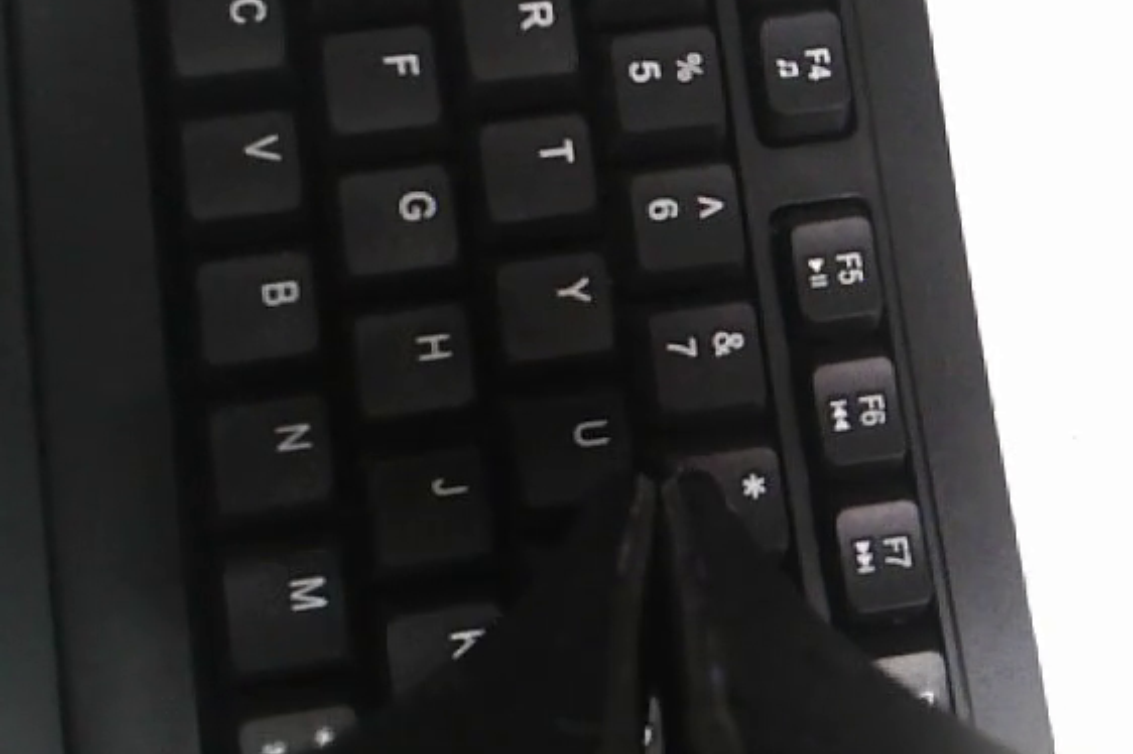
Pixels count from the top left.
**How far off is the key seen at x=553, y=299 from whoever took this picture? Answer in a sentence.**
The camera sees the key seen at x=553, y=299 at a depth of 12.8 cm.

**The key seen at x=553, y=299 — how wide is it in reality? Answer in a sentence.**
The real width of the key seen at x=553, y=299 is roughly 1.4 cm.

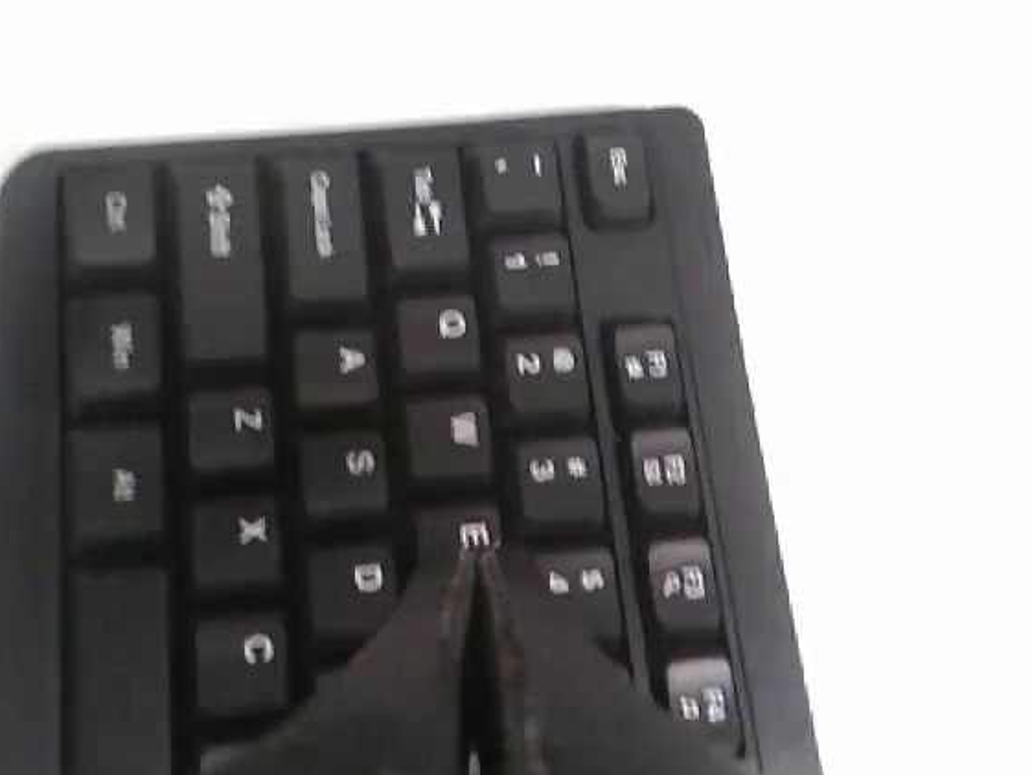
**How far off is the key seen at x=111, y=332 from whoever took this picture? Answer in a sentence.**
The camera sees the key seen at x=111, y=332 at a depth of 16.0 cm.

